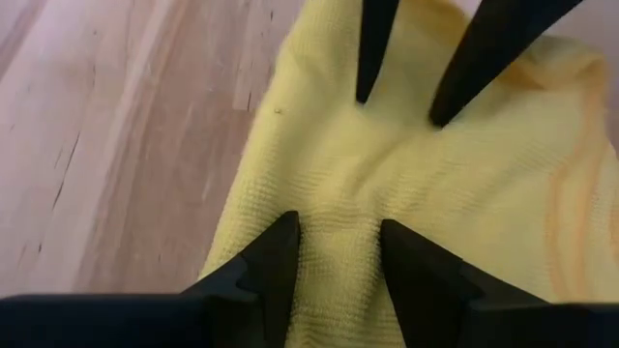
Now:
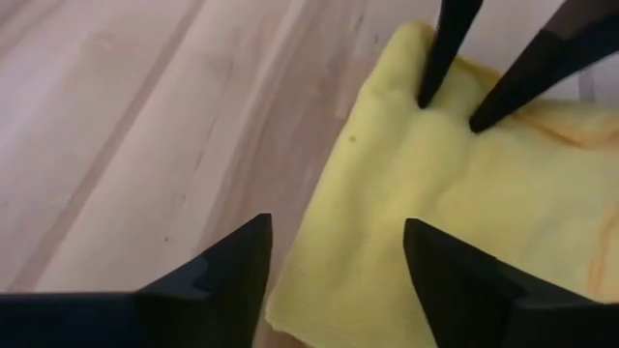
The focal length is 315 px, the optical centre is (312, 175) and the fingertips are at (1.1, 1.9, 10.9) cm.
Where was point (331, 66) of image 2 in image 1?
[220, 53]
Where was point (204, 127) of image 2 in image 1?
[63, 148]
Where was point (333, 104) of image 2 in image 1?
[229, 96]
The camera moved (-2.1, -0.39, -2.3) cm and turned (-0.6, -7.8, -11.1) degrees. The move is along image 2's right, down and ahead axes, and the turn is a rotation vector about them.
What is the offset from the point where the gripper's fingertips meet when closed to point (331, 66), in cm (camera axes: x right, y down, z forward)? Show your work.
Match in image 1: (220, 53)
Lens distortion: small
Corrected for the turn = (220, 53) rotated by (0.6, 7.8, 11.1) degrees = (289, 41)
Shift in x = 289 - 331 = -42 px
Pixels from centre = 289 - 312 = -23 px
Depth = (focal length * move right - pixels from centre * move ahead) / shift = (315 * (-2.1) - (-23) * (-2.3)) / (-42) = (-661.5 - 52.9) / (-42) = -714.4 / (-42) = 17.0 cm
Right of the camera = (x - centre x) * depth / focal length = (331 - 312) * 17.0 / 315 = 1.0 cm
Down from the camera = (y - centre y) * depth / focal length = (66 - 175) * 17.0 / 315 = -5.9 cm
Offset = (right, down, depth) - fingertips = (1.0, -5.9, 17.0) - (1.1, 1.9, 10.9) = (-0.1, -7.8, 6.1) cm
Is that point where the fingertips would close? no
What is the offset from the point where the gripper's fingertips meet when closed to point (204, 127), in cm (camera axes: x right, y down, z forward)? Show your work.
Match in image 1: (63, 148)
Lens distortion: small
Corrected for the turn = (63, 148) rotated by (0.6, 7.8, 11.1) degrees = (135, 108)
Shift in x = 135 - 204 = -69 px
Pixels from centre = 135 - 312 = -177 px
Depth = (focal length * move right - pixels from centre * move ahead) / shift = (315 * (-2.1) - (-177) * (-2.3)) / (-69) = (-661.5 - 407.1) / (-69) = -1068.6 / (-69) = 15.5 cm
Right of the camera = (x - centre x) * depth / focal length = (204 - 312) * 15.5 / 315 = -5.3 cm
Down from the camera = (y - centre y) * depth / focal length = (127 - 175) * 15.5 / 315 = -2.4 cm
Offset = (right, down, depth) - fingertips = (-5.3, -2.4, 15.5) - (1.1, 1.9, 10.9) = (-6.4, -4.3, 4.6) cm
Is that point where the fingertips would close? no
